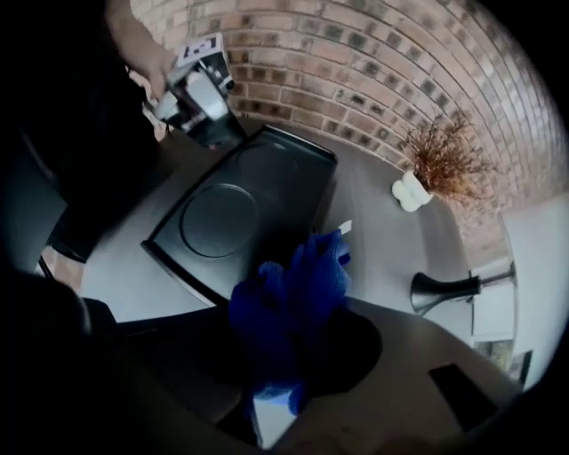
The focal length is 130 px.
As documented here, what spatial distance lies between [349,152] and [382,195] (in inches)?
6.48

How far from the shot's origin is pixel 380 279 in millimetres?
205

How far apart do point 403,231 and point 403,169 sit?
0.42 m

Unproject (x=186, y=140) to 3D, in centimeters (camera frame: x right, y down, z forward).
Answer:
(-26.1, -22.3, 26.9)

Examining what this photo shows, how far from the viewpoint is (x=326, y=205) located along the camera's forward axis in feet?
0.83

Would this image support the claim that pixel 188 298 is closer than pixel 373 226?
Yes

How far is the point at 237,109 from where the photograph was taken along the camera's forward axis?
420mm

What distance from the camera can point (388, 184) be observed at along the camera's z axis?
1.081 ft

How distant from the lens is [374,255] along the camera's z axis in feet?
0.74

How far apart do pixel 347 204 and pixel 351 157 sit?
184 millimetres

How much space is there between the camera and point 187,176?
8.87 inches

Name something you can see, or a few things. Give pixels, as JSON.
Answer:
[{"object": "bunched blue cloth", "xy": [289, 312]}]

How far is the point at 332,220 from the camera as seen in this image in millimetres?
241

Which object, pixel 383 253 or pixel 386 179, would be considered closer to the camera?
pixel 383 253

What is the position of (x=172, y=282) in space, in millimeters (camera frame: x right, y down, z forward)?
(-163, 82, 151)

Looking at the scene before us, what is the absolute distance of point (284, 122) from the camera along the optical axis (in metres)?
0.45

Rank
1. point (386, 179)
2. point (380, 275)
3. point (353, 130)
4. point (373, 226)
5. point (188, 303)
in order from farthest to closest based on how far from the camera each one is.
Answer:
point (353, 130), point (386, 179), point (373, 226), point (380, 275), point (188, 303)

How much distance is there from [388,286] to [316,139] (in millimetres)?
408
